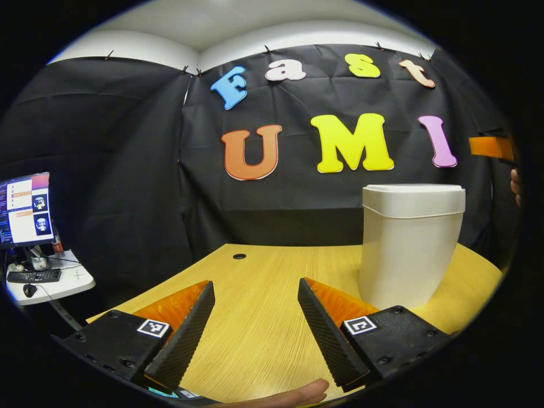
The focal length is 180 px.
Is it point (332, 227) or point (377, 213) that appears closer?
point (377, 213)

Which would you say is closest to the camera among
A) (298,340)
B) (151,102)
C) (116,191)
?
(298,340)

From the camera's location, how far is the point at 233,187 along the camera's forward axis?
81.5 cm

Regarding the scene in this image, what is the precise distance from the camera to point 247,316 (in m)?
0.291

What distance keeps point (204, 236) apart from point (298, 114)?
32.33 inches

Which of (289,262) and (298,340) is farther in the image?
(289,262)

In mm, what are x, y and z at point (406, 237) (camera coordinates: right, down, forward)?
(203, 54, 213)

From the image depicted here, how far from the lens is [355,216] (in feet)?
2.176

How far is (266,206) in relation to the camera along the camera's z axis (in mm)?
782

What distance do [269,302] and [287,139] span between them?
71.0 cm

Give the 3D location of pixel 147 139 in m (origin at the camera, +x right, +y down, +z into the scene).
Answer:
(-0.568, -0.346, 0.643)

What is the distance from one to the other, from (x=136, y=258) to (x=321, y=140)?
3.239 ft

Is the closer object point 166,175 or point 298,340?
point 298,340

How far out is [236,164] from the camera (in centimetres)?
80.9

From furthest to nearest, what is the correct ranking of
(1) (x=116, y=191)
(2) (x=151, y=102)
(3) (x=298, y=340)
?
(2) (x=151, y=102) → (1) (x=116, y=191) → (3) (x=298, y=340)

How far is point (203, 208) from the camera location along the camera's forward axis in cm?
86.3

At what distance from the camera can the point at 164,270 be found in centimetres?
71.7

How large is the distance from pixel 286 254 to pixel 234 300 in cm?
30.8

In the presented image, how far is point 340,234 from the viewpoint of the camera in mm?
691

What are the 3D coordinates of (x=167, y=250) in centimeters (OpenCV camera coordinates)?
(-50.7, 25.6, 75.0)

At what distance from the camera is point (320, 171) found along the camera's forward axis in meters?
0.715

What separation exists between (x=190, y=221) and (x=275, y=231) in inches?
17.38

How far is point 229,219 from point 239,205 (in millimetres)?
90
